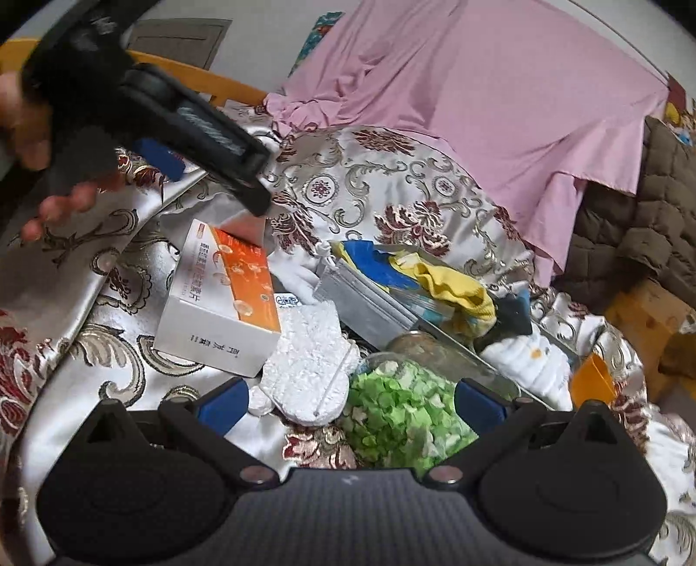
- Which way, right or left, should you tell someone standing in front of the camera and facing it to turn so the orange-and-white box at (226, 296) is straight ahead?
- right
- Does a leftward nudge carry the orange-and-white box at (226, 296) toward the centre or away from the centre of the image?
- away from the centre
